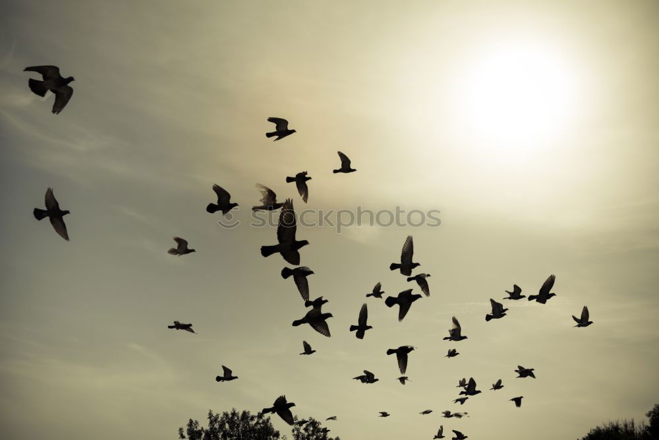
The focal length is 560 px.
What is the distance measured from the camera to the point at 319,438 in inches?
2383

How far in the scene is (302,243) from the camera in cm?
1925

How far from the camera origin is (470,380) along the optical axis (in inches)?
1289

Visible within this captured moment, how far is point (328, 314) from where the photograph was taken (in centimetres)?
2250

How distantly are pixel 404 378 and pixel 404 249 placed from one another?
9974 millimetres

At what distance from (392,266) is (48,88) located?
15.0m

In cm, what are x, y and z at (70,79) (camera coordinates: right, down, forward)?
(-892, -483, 1919)

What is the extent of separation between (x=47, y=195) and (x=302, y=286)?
10571 millimetres

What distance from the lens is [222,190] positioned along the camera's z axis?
931 inches

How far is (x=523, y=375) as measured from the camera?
31734 millimetres

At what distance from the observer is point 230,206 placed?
23.8 metres

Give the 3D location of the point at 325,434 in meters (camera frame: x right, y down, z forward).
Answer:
(-0.47, 23.50, 61.19)

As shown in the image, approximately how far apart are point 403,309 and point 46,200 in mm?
15295

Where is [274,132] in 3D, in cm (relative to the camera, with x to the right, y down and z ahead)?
(-248, -392, 2516)

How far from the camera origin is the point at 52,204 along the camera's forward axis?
70.8ft

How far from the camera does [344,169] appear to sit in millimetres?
27688
